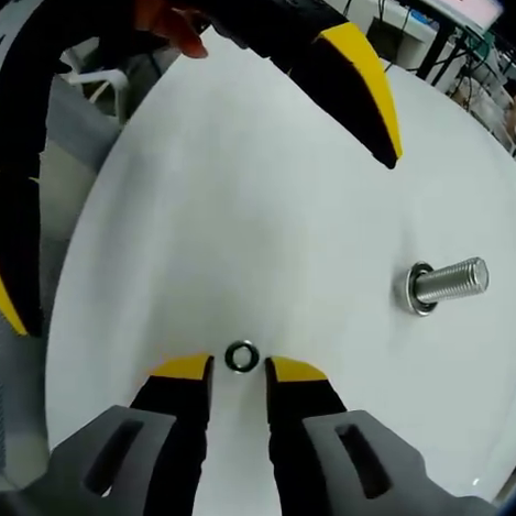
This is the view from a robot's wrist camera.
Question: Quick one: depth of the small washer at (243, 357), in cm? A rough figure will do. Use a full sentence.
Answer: Relative to the camera, the small washer at (243, 357) sits at a depth of 12 centimeters.

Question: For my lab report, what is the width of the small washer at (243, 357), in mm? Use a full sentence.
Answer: To grasp the small washer at (243, 357), the gripper must open about 19 millimeters.

